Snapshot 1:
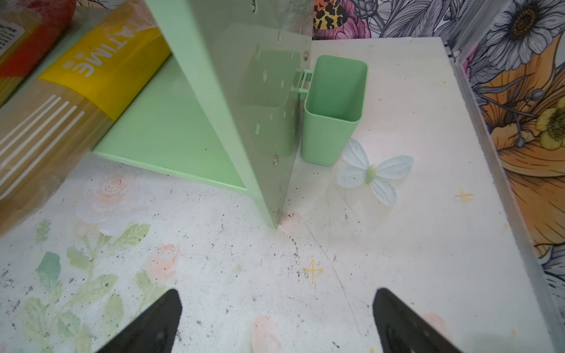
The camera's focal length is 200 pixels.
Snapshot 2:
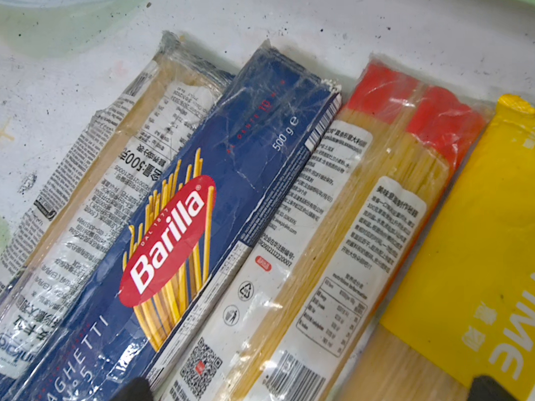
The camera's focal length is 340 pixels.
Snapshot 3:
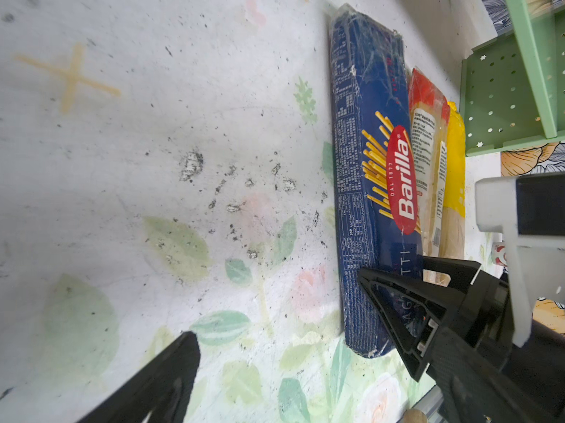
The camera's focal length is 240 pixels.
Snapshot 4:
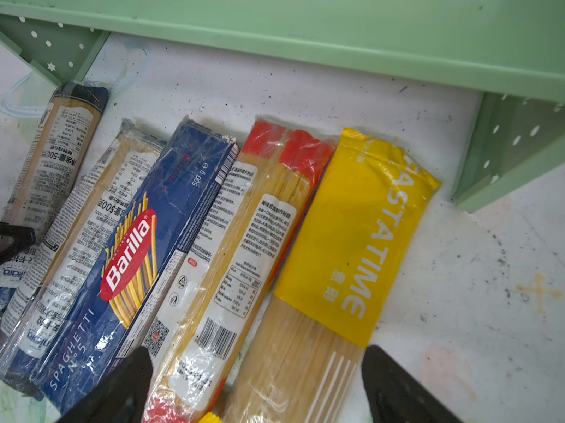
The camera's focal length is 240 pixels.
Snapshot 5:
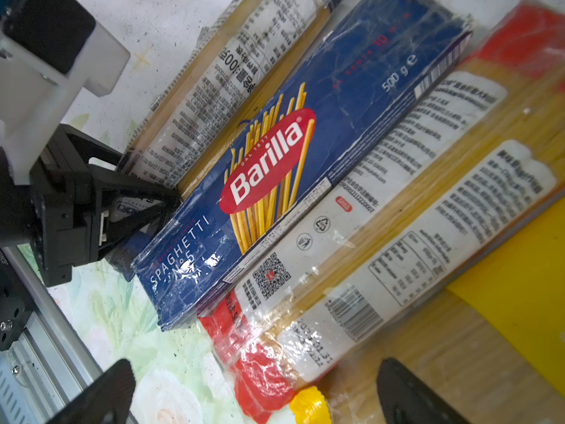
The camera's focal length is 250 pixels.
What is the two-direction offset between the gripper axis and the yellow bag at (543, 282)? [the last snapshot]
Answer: 14 centimeters right / 1 centimeter up
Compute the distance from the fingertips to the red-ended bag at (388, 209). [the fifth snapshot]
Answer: 11 centimeters
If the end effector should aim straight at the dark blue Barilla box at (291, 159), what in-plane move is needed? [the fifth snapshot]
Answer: 2 centimeters right / 5 centimeters up
